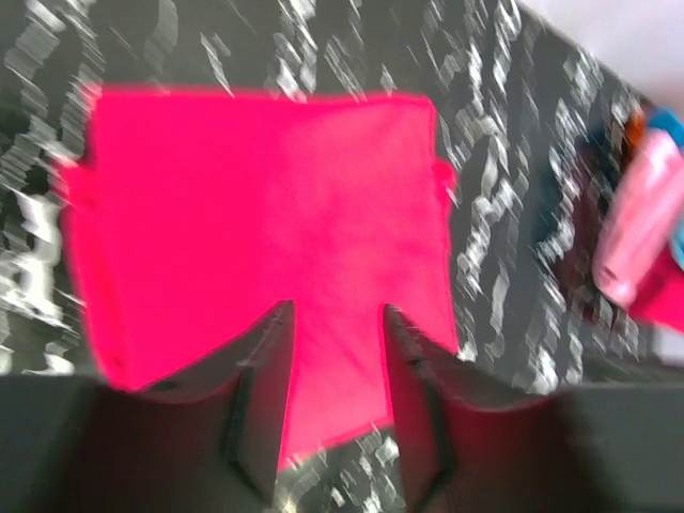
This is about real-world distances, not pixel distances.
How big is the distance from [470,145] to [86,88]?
290 mm

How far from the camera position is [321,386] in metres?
0.258

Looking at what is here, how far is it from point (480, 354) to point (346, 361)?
168 millimetres

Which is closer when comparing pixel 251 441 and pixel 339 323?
pixel 251 441

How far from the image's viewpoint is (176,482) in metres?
0.051

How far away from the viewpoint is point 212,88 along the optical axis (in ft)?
0.817

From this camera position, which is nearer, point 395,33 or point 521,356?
point 395,33

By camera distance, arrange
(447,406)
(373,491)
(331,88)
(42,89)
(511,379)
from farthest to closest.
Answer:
(511,379) > (373,491) > (331,88) > (42,89) > (447,406)

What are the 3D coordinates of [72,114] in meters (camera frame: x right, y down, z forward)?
(-0.140, -0.075, 0.213)

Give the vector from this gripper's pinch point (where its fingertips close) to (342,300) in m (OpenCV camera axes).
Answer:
(0.001, 0.006, 0.117)

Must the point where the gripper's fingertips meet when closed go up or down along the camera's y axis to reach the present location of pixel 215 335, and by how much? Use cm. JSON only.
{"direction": "down", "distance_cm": 2.1}

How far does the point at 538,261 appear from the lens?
0.422 meters

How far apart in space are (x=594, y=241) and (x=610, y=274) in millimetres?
42

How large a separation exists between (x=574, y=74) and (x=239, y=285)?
438 mm

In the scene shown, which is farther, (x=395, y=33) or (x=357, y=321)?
(x=395, y=33)

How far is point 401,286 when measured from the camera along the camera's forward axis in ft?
0.961

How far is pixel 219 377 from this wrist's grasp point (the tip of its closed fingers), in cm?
7.2

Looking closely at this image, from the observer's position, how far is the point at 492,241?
38.5 cm

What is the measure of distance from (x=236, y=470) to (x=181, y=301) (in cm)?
16.5

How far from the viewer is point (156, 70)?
233 mm

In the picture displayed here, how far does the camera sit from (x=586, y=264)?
0.470 m

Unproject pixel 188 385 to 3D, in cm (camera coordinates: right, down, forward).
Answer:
(-2.8, 2.2, 7.4)

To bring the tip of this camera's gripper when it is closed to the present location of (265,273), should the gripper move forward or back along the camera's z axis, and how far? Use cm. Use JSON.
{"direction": "forward", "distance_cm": 9.2}

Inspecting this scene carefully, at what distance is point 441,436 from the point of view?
0.199ft

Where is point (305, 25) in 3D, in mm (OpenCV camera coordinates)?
(-26, -160, 281)

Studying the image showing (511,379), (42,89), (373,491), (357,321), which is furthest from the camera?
(511,379)

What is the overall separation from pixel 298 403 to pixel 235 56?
0.217 meters
